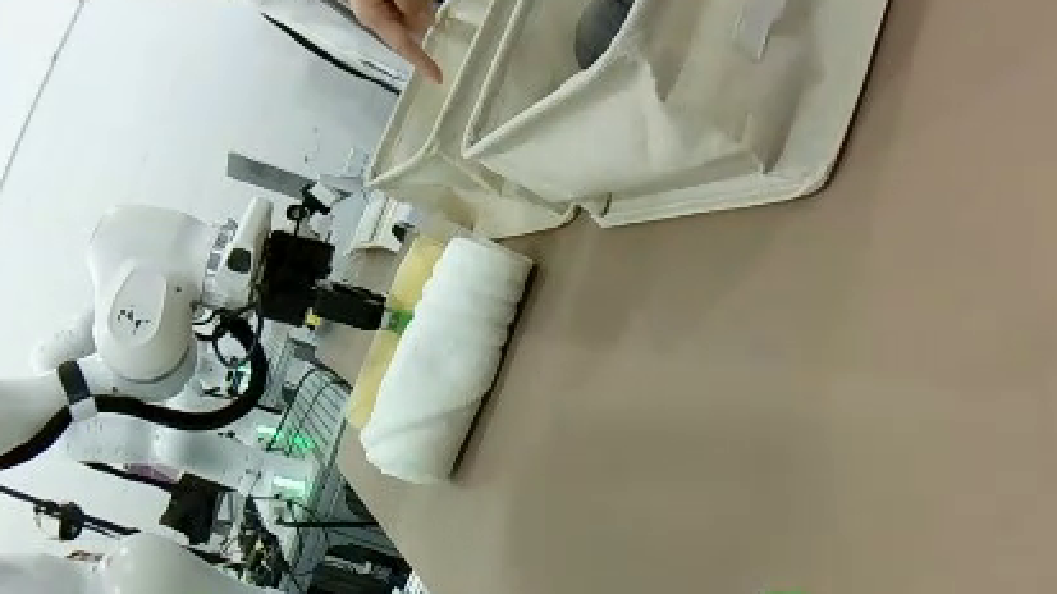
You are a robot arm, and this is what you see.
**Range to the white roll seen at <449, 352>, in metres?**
0.748 m

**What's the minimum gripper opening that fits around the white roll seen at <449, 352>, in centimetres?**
8.2 cm

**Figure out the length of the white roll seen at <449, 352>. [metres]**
0.207 m

